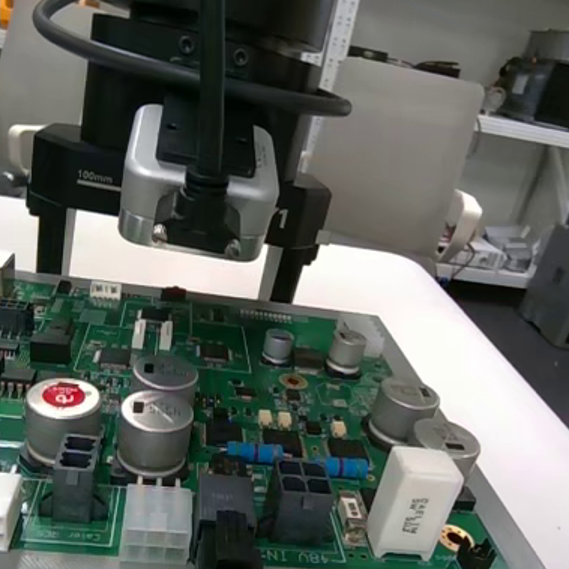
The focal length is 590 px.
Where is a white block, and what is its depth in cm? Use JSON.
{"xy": [413, 503], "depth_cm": 12.7}
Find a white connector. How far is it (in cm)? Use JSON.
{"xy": [158, 533], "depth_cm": 12.0}
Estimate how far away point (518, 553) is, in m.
0.139
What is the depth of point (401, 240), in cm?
181.0
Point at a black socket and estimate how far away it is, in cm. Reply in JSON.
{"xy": [227, 497], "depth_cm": 12.8}
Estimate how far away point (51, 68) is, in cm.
162.9
